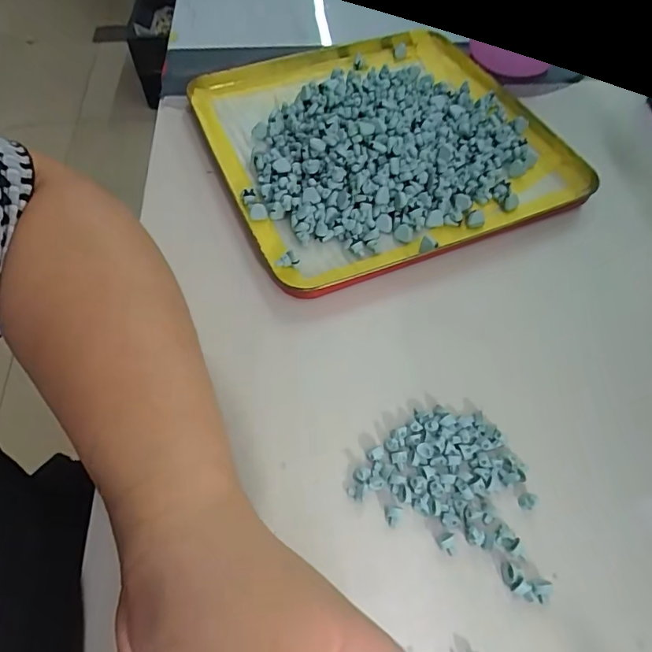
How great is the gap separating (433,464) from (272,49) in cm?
42.5

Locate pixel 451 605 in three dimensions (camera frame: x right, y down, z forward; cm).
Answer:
(5.4, 12.0, 20.8)

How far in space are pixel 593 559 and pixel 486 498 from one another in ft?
0.173

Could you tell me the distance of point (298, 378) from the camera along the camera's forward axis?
10.33 inches

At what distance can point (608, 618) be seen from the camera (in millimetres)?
206

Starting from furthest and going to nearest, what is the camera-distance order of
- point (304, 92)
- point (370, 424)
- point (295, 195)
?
point (304, 92)
point (295, 195)
point (370, 424)

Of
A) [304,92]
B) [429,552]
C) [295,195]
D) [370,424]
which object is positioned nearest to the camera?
[429,552]

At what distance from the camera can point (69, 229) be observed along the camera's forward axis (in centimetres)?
22.3

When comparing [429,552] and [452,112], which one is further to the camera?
[452,112]

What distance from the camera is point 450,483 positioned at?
0.231 meters

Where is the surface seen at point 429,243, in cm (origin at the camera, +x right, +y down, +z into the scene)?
(6.4, -5.1, 29.9)

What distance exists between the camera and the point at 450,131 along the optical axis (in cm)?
35.7

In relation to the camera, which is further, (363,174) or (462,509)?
(363,174)

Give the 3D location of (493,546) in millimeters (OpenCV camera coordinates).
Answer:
(76, 100, 218)

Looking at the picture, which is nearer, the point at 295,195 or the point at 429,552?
the point at 429,552

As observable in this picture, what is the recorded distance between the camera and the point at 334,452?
24.2 cm

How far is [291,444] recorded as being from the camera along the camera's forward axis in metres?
0.243

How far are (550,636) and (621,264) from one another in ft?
0.771

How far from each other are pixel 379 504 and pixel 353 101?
293mm

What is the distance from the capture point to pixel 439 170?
33.0 cm

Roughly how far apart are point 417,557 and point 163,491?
0.417ft

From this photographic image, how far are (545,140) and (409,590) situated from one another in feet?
1.062

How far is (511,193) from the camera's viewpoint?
0.336 m
